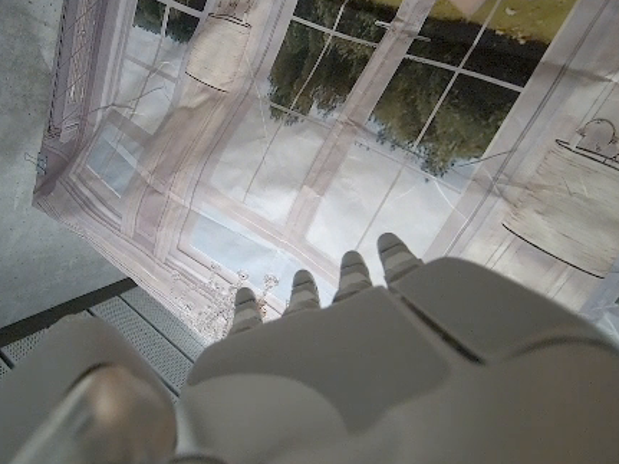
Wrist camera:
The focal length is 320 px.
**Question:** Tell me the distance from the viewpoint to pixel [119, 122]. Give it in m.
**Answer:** ~0.657 meters

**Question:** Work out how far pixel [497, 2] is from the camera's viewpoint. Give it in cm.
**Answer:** ~46.7 centimeters

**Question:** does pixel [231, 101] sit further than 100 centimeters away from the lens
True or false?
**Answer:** false

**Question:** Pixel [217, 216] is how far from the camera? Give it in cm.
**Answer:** ~55.4 centimeters

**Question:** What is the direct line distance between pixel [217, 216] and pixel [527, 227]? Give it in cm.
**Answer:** ~43.7 centimeters

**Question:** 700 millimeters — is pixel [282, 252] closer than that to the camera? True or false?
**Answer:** true

